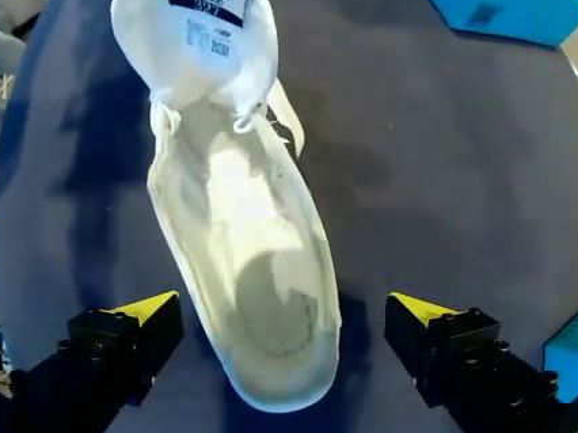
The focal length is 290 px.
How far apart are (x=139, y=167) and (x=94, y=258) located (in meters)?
0.095

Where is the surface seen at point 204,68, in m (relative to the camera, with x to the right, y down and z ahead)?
(-0.043, -0.074, 0.126)

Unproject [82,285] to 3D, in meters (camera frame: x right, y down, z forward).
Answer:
(-0.194, 0.070, 0.212)

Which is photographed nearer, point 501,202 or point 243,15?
point 243,15

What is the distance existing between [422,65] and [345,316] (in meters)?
0.265

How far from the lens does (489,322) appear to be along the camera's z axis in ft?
0.229

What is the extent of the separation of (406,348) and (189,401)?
20.2 centimetres

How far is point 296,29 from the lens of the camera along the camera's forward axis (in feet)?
0.846

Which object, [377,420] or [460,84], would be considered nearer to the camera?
[377,420]

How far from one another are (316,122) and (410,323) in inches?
7.57

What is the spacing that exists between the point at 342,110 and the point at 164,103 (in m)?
0.165

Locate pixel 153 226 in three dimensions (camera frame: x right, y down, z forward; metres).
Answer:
(-0.114, 0.010, 0.223)

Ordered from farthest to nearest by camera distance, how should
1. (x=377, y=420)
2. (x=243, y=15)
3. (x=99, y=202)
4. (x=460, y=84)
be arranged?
(x=460, y=84) → (x=99, y=202) → (x=377, y=420) → (x=243, y=15)

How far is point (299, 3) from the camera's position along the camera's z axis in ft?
0.870

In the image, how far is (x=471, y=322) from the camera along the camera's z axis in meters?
0.073

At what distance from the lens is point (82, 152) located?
23.2cm

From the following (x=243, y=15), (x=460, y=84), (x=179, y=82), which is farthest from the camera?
(x=460, y=84)

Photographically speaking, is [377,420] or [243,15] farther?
[377,420]

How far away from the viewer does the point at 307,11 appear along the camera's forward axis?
0.863ft

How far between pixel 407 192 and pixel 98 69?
14.19 inches

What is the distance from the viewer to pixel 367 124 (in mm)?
241

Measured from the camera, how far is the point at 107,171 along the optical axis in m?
0.229

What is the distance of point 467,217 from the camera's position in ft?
0.754
